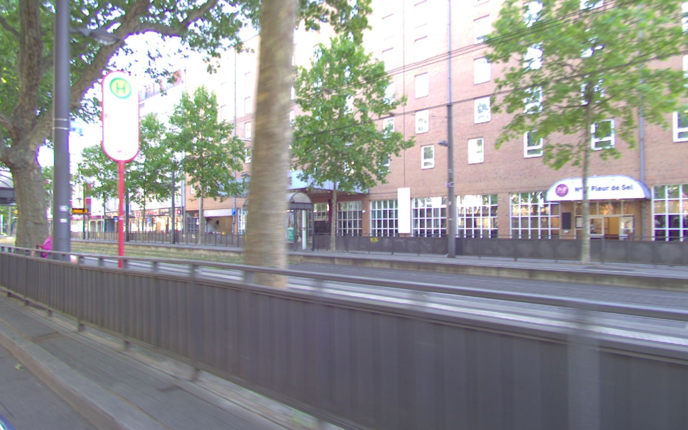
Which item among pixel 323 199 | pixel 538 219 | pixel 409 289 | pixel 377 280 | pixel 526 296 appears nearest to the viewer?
pixel 526 296

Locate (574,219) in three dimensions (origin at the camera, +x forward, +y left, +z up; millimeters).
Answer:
(26145, -14133, -259)

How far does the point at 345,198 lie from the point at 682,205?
2346 cm

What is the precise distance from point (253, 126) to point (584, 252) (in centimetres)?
1338

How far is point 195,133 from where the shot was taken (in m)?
30.2

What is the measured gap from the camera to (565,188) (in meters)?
23.7

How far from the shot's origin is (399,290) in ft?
35.5

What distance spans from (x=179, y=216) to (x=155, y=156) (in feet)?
68.5

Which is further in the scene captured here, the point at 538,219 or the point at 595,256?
the point at 538,219

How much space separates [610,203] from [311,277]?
20.1 m

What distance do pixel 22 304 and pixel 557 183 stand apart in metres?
27.4

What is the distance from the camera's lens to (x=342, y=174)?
24.1 metres

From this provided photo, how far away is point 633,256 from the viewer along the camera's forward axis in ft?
44.9

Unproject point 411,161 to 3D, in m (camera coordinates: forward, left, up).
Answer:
(33.61, -5.33, 4.08)

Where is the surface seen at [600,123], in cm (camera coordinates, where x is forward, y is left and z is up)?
(1523, -912, 315)

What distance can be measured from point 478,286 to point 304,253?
478 inches

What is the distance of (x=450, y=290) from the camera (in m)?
10.8

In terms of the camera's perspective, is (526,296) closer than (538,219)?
Yes

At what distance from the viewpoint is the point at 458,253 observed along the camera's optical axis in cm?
1764

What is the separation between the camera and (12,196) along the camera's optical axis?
13477 mm

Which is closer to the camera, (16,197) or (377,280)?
(377,280)

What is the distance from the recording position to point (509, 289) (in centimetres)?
1076

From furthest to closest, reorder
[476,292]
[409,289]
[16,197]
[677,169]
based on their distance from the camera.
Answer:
[677,169], [16,197], [409,289], [476,292]
